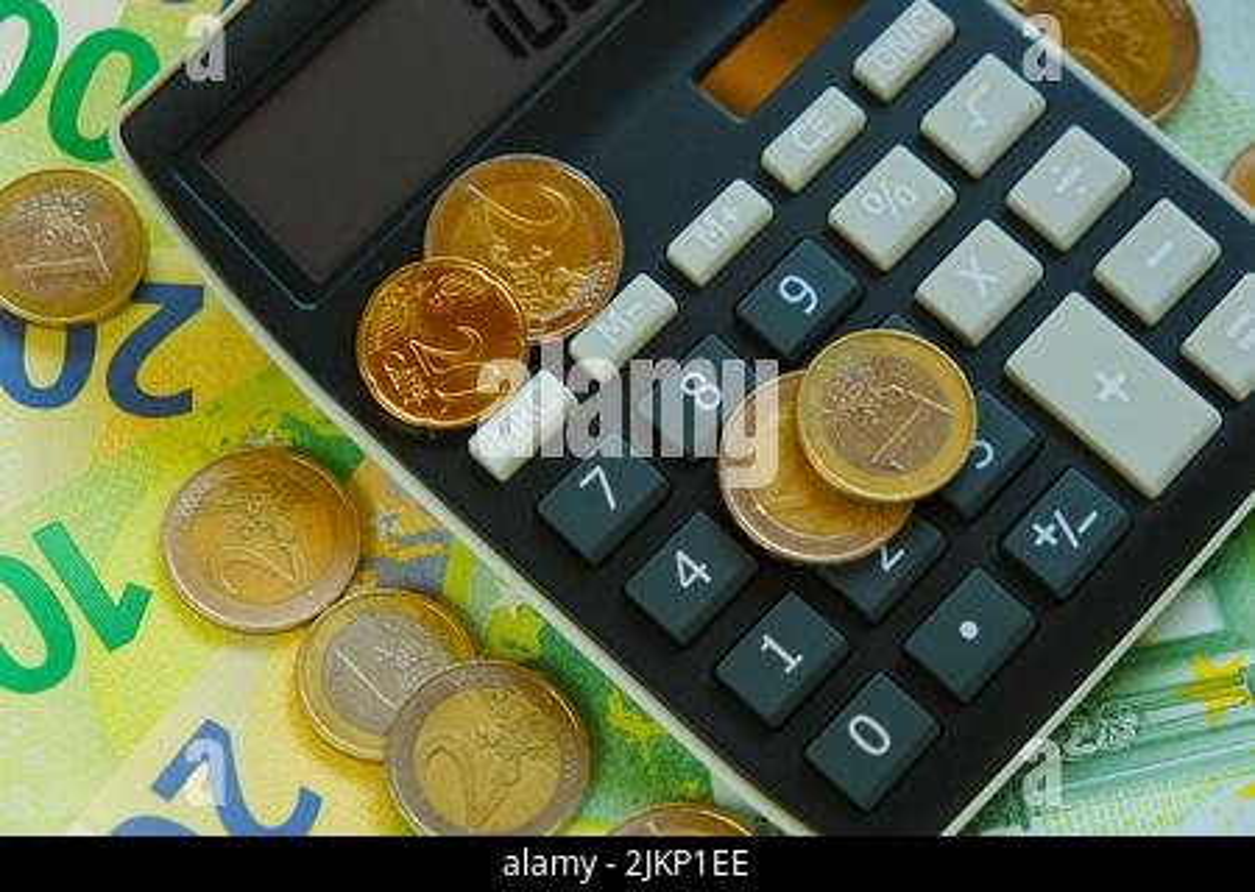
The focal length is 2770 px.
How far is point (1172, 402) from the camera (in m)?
0.349
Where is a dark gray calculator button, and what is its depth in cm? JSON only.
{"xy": [782, 662], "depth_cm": 34.0}
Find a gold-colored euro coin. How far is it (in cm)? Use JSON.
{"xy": [489, 754], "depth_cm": 35.5}
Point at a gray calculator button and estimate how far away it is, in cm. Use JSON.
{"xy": [1114, 397], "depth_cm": 34.9}
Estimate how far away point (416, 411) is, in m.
0.349
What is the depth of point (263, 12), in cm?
35.7
